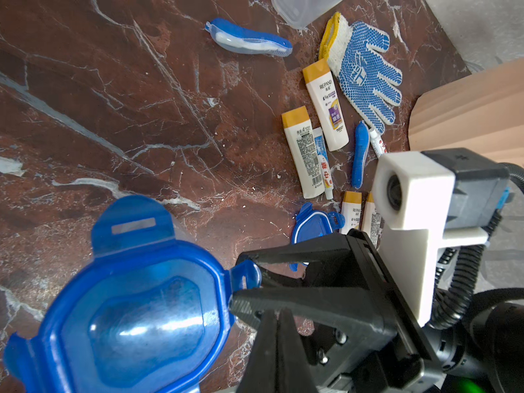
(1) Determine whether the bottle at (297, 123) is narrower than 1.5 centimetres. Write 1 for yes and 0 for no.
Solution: 0
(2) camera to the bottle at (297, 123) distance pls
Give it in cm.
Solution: 29.2 centimetres.
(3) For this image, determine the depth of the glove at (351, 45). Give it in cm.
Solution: 35.1 centimetres.
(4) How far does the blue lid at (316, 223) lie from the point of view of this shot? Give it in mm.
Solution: 361 millimetres.
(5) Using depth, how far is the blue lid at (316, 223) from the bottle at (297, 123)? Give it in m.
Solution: 0.154 metres.
